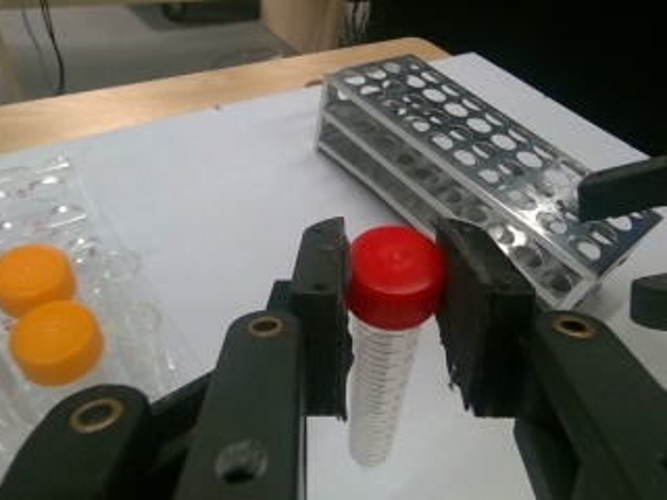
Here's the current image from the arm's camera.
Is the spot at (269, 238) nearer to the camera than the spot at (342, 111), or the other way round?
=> spot at (269, 238)
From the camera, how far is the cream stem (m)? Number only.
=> Not visible.
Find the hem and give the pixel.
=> No hem visible.
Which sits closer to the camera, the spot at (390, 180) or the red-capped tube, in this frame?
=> red-capped tube
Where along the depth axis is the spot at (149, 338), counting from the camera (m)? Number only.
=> 0.181
